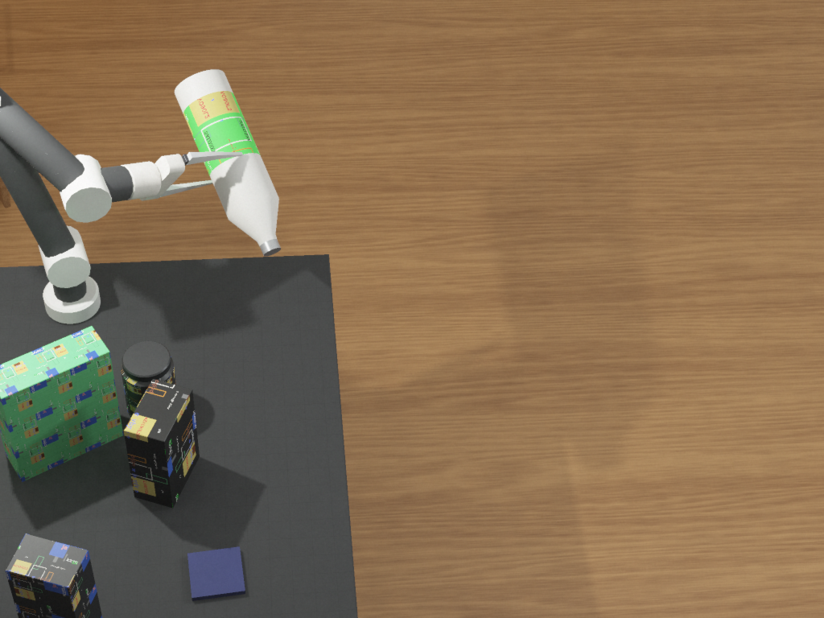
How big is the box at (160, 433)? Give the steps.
Real size ≈ 19.6 cm
Opposite edges: (154, 379), (168, 506)
Size in pixels = sqrt((168 - 154)^2 + (506 - 379)^2) = 128 px
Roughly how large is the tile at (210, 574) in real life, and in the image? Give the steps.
Real size ≈ 7.6 cm
Opposite edges: (189, 577), (242, 570)
Size in pixels = sqrt((242 - 189)^2 + (577 - 570)^2) = 53 px
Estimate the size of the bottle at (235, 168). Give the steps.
Real size ≈ 31.8 cm
Opposite edges: (195, 74), (273, 254)
Size in pixels = sqrt((273 - 195)^2 + (254 - 74)^2) = 196 px
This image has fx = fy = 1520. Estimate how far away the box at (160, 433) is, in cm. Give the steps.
Depth = focal length * real size / size in pixels = 1520 * 19.6 / 128 = 232.8 cm
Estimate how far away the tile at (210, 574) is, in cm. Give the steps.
Depth = focal length * real size / size in pixels = 1520 * 7.6 / 53 = 218.0 cm
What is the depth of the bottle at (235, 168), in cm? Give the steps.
Depth = focal length * real size / size in pixels = 1520 * 31.8 / 196 = 246.6 cm
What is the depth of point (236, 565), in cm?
220.8
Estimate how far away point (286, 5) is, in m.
4.172
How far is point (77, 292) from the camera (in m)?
2.500
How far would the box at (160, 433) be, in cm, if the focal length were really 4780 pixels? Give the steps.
Depth = focal length * real size / size in pixels = 4780 * 19.6 / 128 = 731.9 cm
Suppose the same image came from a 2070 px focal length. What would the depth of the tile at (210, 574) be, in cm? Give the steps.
Depth = focal length * real size / size in pixels = 2070 * 7.6 / 53 = 296.8 cm
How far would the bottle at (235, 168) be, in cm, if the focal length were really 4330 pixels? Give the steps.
Depth = focal length * real size / size in pixels = 4330 * 31.8 / 196 = 702.5 cm
